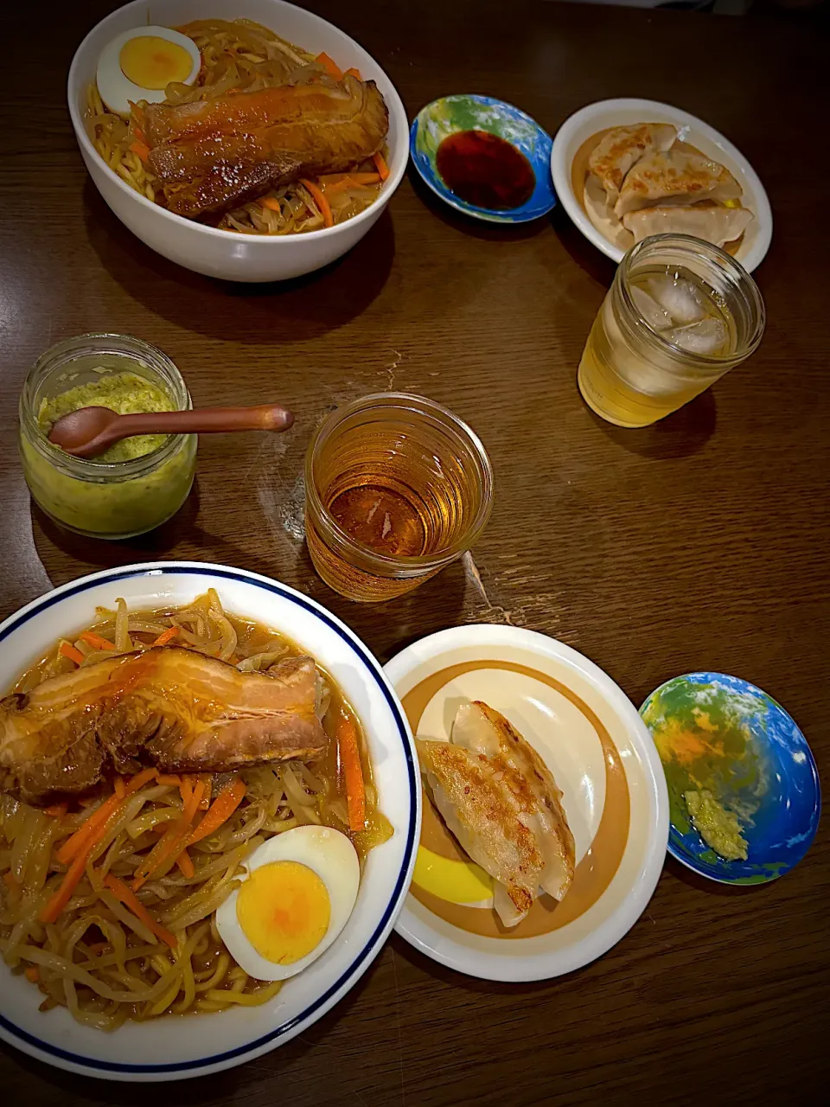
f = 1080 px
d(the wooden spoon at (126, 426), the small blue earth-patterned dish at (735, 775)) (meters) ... 0.33
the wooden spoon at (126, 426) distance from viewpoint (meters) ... 0.45
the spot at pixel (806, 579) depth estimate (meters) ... 0.60
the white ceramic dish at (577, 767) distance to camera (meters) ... 0.51
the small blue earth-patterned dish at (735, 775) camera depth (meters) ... 0.53
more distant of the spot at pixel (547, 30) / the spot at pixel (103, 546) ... spot at pixel (547, 30)
